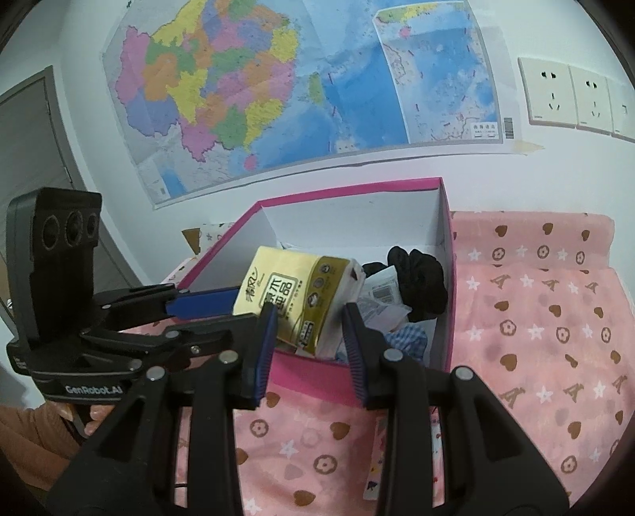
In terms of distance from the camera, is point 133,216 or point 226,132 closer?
point 226,132

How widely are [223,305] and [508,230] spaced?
0.35 m

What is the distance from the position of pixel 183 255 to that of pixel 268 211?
1.801 feet

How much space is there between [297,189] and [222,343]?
13.30 inches

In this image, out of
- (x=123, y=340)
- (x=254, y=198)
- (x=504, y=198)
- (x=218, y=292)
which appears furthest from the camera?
(x=254, y=198)

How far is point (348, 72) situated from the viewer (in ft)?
0.83

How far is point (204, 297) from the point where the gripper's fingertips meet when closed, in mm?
77

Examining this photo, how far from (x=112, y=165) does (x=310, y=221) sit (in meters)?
0.92

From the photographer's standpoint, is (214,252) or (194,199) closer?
(214,252)

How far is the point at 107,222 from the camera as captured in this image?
1074mm

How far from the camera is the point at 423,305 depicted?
213 millimetres

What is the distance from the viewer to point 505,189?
0.801ft

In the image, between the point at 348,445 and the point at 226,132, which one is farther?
the point at 226,132

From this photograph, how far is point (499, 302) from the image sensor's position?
211mm

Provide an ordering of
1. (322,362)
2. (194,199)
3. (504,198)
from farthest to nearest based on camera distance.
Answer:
(194,199), (504,198), (322,362)

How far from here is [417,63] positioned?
208 millimetres

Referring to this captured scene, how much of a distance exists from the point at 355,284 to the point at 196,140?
479 mm

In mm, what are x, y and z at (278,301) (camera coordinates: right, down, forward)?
(-16, 29, 131)

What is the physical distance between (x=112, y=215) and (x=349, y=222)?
137.6 centimetres

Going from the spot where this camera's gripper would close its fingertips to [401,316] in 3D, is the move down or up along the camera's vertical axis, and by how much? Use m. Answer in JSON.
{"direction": "down", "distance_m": 0.025}

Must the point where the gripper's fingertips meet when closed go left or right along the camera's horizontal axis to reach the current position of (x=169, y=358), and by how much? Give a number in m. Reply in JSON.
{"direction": "left", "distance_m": 0.063}

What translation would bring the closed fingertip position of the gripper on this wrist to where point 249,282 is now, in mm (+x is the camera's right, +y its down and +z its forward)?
(-38, -15, 21)

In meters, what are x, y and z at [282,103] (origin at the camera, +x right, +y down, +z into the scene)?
(-0.038, -0.218, 0.320)

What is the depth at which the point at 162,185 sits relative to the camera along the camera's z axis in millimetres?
605

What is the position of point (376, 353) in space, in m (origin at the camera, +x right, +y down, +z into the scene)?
(0.025, 0.038, 0.080)

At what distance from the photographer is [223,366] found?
7.2cm

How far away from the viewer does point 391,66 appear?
8.86 inches
